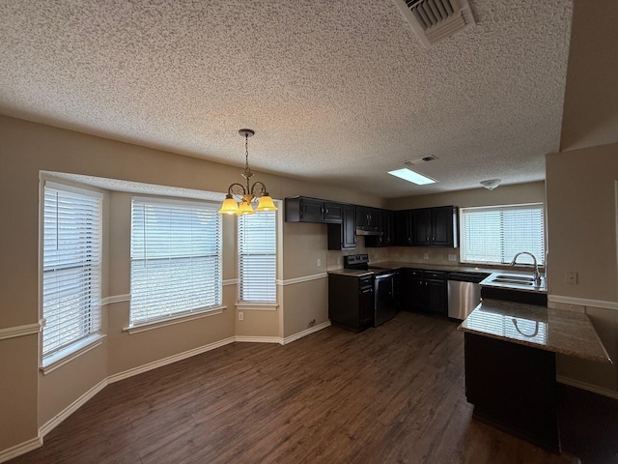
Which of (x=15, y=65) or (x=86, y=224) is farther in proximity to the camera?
(x=86, y=224)

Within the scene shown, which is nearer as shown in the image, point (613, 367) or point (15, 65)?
point (15, 65)

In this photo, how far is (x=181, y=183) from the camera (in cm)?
292

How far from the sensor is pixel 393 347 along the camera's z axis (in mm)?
3686

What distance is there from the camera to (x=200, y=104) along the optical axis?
6.01ft

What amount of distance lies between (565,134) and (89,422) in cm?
517

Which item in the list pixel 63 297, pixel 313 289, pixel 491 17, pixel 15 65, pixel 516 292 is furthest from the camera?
pixel 313 289

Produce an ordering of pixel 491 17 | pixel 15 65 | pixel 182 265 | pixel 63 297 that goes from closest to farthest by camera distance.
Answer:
pixel 491 17
pixel 15 65
pixel 63 297
pixel 182 265

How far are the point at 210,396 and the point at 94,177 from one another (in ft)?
7.96

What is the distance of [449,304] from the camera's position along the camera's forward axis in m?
4.81

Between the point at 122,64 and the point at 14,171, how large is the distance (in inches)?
57.7

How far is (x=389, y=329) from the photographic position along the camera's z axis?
441 centimetres

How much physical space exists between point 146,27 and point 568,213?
3880 mm

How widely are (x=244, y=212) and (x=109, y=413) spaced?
2301 mm

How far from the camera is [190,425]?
2.22m

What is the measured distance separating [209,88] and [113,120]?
3.43 feet

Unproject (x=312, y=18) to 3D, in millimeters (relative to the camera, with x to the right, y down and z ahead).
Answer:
(15, -924, 1102)

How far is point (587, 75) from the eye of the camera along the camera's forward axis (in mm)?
1571

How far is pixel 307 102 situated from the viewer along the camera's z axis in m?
1.81

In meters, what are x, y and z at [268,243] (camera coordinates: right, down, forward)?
(-0.64, 0.18, 4.02)

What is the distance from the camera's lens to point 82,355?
101 inches

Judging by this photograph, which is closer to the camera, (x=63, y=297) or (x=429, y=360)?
(x=63, y=297)

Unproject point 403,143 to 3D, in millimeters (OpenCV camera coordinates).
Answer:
(974, -914, 2625)
